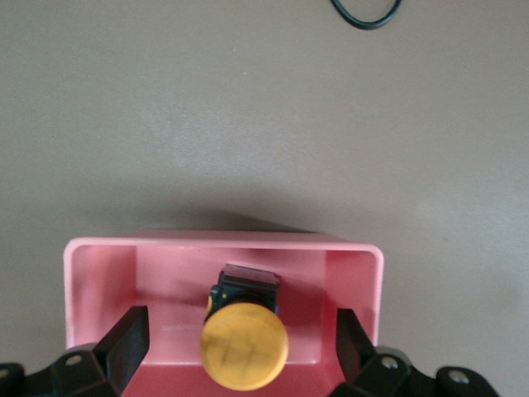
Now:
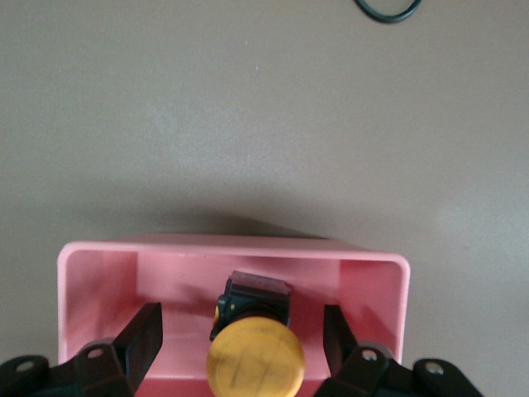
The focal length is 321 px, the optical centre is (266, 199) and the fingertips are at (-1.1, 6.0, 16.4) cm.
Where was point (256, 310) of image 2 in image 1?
[245, 298]
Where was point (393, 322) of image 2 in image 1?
[369, 306]
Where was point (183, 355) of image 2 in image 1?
[179, 343]
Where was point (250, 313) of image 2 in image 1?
[239, 300]
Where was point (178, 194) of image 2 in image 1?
[174, 193]
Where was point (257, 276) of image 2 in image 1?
[248, 268]
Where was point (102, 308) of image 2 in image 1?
[105, 299]
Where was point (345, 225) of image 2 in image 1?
[331, 219]
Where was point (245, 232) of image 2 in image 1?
[236, 227]
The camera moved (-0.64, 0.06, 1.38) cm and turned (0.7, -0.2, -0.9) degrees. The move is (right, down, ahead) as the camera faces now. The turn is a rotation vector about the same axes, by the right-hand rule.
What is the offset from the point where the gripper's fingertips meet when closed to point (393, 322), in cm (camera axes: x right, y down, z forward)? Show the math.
In image 1: (369, 306)
Lens distortion: small
Without the rotation = (369, 306) rotated by (-0.7, 0.2, 0.9) degrees = (369, 312)
Parallax in x = 369 - 393 = -24 px
Pixels from centre = 369 - 266 = 103 px
Depth = (focal length · move right - pixels from centre · move ahead) / parallax = (321 · (-0.64) - 103 · 1.38) / (-24) = (-205.44 - 142.14) / (-24) = -347.58 / (-24) = 14.5 cm
Right of the camera = (x - centre x) · depth / focal length = (393 - 266) · 14.5 / 321 = 5.7 cm
Down from the camera = (y - centre y) · depth / focal length = (322 - 199) · 14.5 / 321 = 5.6 cm
Offset = (right, down, depth) - fingertips = (5.7, 5.6, 14.5) - (-1.1, 6.0, 16.4) = (6.8, -0.4, -1.9) cm
Is that point where the fingertips would close? no
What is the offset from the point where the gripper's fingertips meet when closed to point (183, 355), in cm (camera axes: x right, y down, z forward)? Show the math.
In image 1: (179, 343)
Lens distortion: small, but there's too little parallax to triangulate reliably
Depth ≈ 20.0 cm
Right of the camera = (x - centre x) · depth / focal length = (183 - 266) · 20.0 / 321 = -5.2 cm
Down from the camera = (y - centre y) · depth / focal length = (355 - 199) · 20.0 / 321 = 9.7 cm
Offset = (right, down, depth) - fingertips = (-5.2, 9.7, 20.0) - (-1.1, 6.0, 16.4) = (-4.1, 3.7, 3.6) cm
Is that point where the fingertips would close? no
